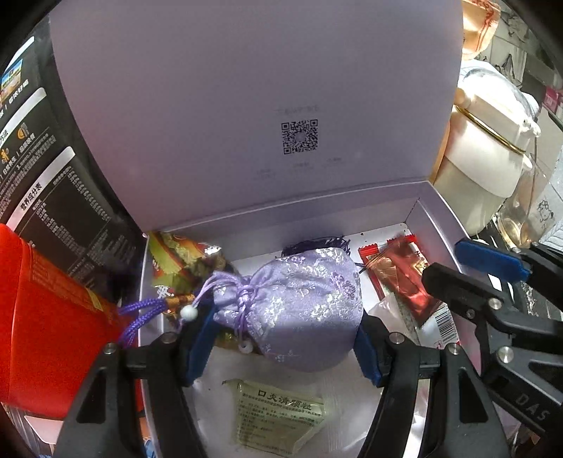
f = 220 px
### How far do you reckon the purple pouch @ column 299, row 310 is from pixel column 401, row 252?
That's roughly 113 millimetres.

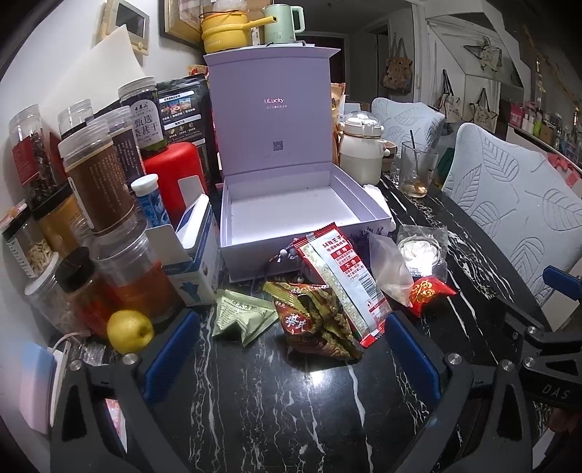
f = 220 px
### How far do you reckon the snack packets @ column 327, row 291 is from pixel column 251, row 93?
That's roughly 354 millimetres.

